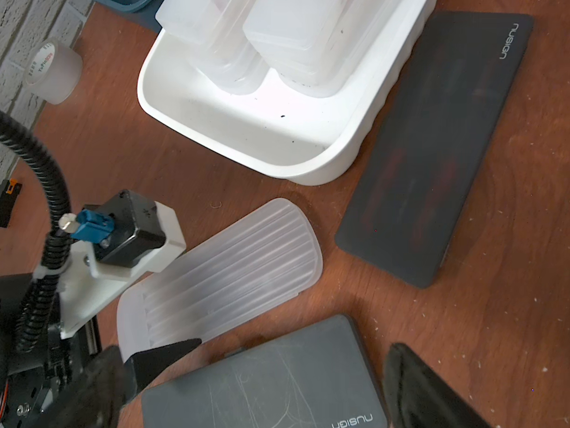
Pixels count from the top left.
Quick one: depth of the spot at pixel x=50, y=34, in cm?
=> Approx. 55.7 centimeters
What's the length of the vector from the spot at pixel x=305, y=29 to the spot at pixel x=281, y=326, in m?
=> Approx. 0.222 meters
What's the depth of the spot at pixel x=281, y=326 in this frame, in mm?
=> Approx. 269 millimeters
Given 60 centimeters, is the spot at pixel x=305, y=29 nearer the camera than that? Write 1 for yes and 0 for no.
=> 1
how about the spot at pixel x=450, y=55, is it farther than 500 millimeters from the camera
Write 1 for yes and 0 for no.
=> 0
